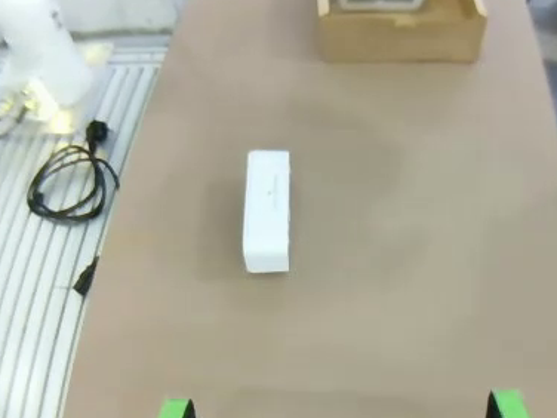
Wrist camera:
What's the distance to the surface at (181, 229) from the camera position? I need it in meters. 0.657
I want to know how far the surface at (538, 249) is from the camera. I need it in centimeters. 60.1
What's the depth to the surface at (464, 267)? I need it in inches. 23.5
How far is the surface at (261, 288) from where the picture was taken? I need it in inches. 23.9
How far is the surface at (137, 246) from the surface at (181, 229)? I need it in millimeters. 60
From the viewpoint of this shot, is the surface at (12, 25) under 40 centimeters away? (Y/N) N
